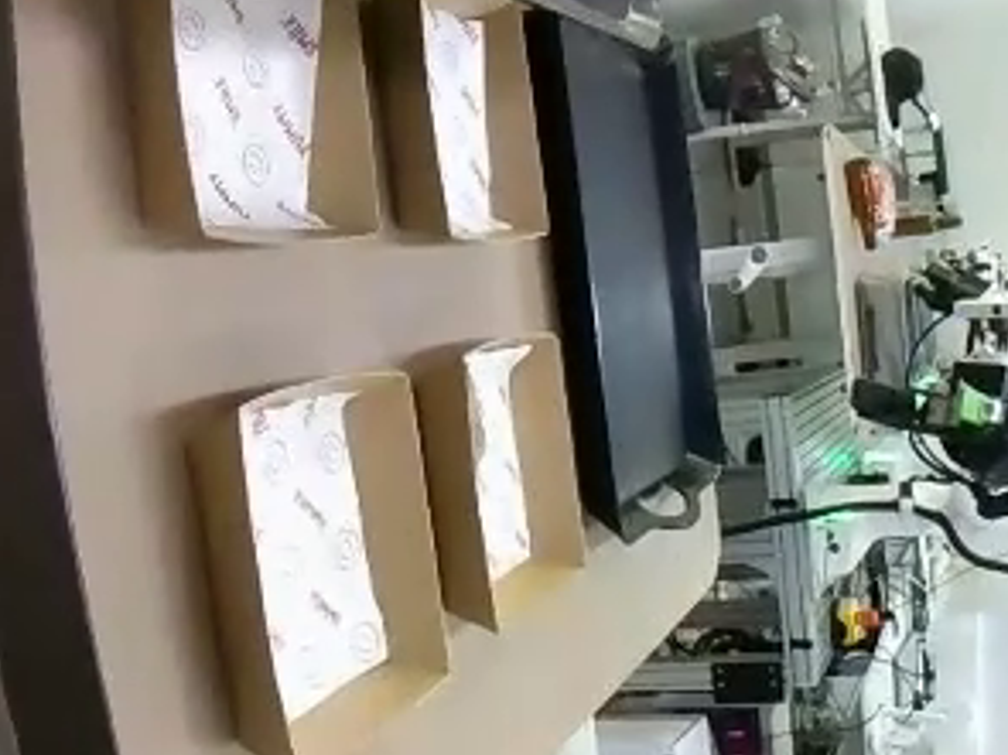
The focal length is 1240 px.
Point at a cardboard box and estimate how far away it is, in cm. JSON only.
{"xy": [486, 589], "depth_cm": 61.4}
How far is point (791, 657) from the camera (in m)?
2.650
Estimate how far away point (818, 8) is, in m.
3.571
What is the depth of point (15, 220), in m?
0.324
